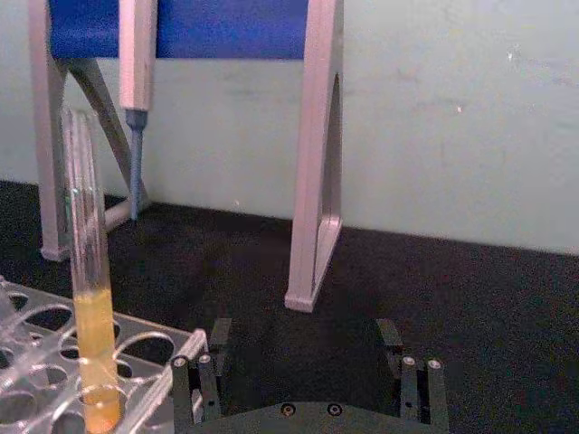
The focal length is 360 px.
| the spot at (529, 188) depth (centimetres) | 39 |
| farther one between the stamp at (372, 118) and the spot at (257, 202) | Stamp not visible |
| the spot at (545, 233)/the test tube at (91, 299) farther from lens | spot at (545, 233) |
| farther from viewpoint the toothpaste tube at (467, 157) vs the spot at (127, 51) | Not in the image |
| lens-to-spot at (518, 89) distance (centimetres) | 36 |
